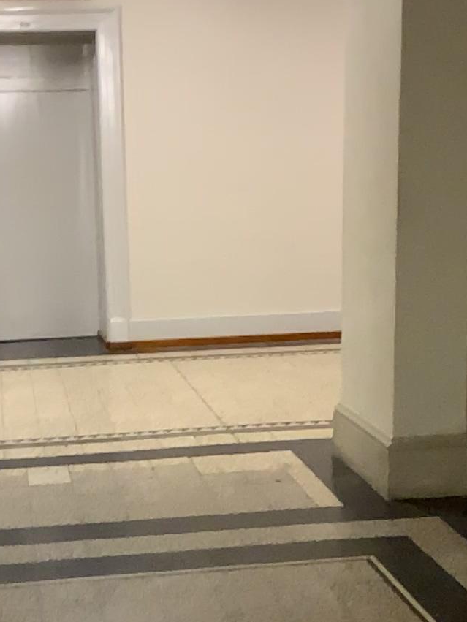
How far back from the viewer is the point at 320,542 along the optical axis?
4414 mm

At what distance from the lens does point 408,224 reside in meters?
4.94

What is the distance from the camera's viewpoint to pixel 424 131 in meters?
4.88

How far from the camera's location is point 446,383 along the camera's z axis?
4.94 metres

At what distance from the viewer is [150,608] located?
379 cm
